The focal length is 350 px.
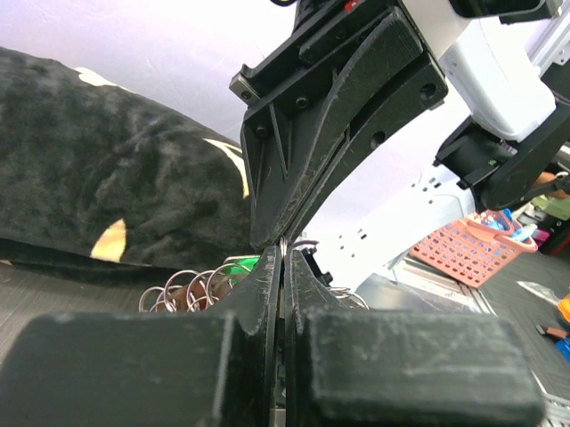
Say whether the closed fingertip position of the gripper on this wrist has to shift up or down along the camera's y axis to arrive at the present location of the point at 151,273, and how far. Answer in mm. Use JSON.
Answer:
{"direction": "down", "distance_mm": 58}

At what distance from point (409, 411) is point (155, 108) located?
50.0cm

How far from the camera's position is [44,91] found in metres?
0.394

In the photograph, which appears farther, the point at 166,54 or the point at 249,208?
the point at 166,54

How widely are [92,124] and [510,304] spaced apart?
310.2cm

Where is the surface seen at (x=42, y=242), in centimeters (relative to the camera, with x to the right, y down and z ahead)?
(-26.2, 2.9, 37.2)

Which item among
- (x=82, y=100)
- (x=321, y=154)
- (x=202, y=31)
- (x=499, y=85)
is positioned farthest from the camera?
(x=202, y=31)

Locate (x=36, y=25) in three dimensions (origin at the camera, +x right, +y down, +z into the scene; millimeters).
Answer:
(-421, -321, 585)

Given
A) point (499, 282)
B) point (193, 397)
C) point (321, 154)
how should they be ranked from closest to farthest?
point (193, 397)
point (321, 154)
point (499, 282)

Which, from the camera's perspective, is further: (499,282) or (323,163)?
(499,282)

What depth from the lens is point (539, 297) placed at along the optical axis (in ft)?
9.867

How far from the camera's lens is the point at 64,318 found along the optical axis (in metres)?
0.034

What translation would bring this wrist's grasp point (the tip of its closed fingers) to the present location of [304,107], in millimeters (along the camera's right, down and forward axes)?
(12, -74, 33)

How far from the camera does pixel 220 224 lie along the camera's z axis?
407 millimetres

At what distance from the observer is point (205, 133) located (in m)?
0.477

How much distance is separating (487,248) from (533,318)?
7.844 feet

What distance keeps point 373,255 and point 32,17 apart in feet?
2.201

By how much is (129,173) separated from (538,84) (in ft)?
1.399

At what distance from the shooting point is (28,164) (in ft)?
1.190

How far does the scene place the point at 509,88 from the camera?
313 millimetres

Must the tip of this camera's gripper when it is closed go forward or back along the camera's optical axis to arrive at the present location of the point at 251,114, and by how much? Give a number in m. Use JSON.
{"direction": "forward", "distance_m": 0.043}

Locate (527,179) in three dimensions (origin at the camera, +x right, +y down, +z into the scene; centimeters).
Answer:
(26.2, -3.9, 37.4)

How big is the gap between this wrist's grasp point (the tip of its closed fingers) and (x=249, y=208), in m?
0.271

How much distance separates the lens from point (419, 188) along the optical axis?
413 mm

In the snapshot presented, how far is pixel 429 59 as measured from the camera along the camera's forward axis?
6.27 inches

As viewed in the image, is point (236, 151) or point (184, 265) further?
point (236, 151)

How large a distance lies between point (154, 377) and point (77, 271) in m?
0.476
